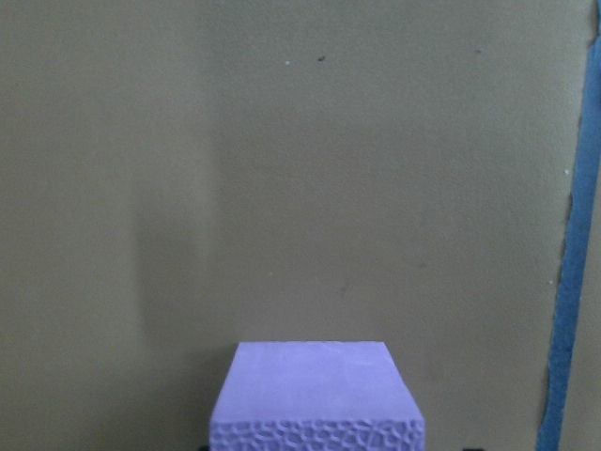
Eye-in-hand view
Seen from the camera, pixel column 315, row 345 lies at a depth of 0.179 m.
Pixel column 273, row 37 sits 0.169 m from the camera.
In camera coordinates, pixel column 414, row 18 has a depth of 0.169 m.
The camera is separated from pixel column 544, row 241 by 0.179 m.
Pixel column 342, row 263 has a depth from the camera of 0.179 m.
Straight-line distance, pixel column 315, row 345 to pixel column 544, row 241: 0.103 m.
